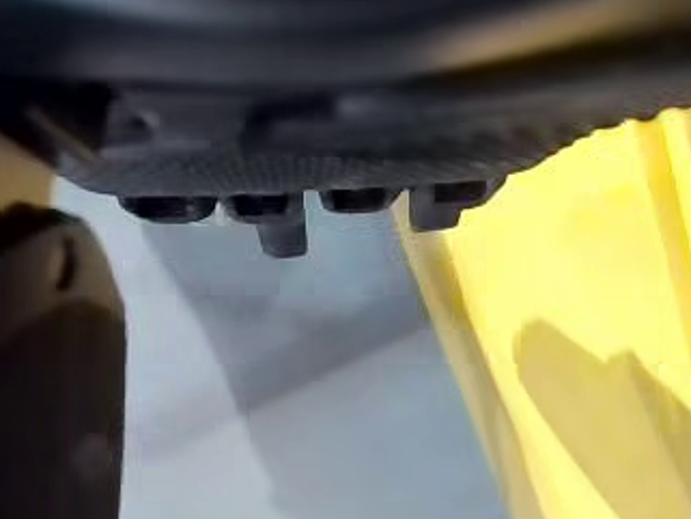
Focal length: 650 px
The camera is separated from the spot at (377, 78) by 6 centimetres.
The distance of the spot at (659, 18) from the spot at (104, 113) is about 5 centimetres.
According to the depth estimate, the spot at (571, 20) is 6 centimetres from the camera.
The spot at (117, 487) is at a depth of 7 centimetres.
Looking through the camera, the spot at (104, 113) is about 6 centimetres away.
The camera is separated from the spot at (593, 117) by 7 centimetres.
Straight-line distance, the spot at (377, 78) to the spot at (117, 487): 5 centimetres.
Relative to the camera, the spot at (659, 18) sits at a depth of 6 centimetres.
